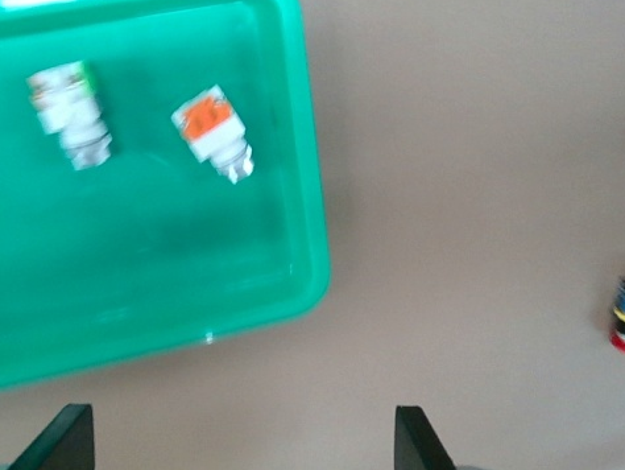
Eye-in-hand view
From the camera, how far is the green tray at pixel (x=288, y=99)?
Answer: 35.2cm.
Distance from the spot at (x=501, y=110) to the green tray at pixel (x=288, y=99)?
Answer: 18.8cm.
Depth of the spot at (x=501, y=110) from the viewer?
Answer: 42.7cm.
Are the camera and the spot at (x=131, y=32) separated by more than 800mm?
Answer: No.
